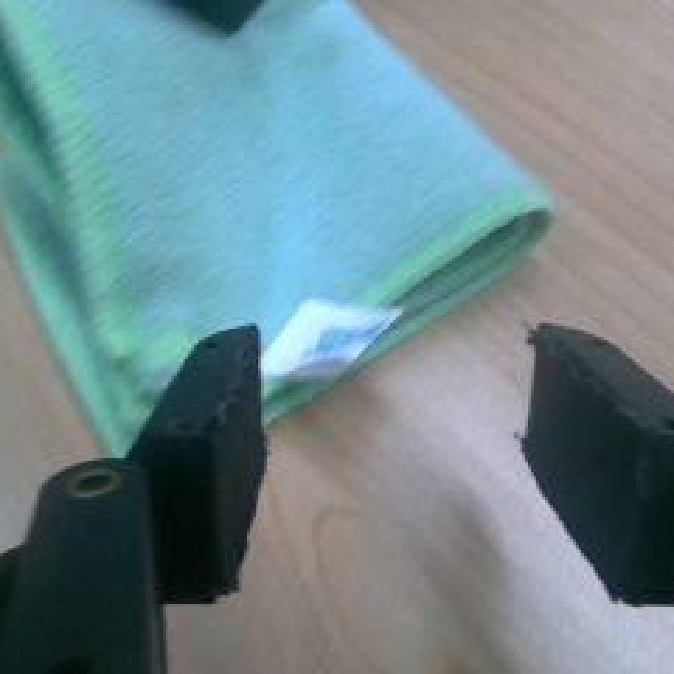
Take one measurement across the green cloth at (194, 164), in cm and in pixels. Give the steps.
Actual size ≈ 13.2 cm
Opposite edges: (9, 235), (421, 78)
Apparent size = √((421 - 9)² + (235 - 78)²) = 441 px
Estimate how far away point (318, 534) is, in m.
0.14
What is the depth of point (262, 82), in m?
0.18
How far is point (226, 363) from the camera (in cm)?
8.8
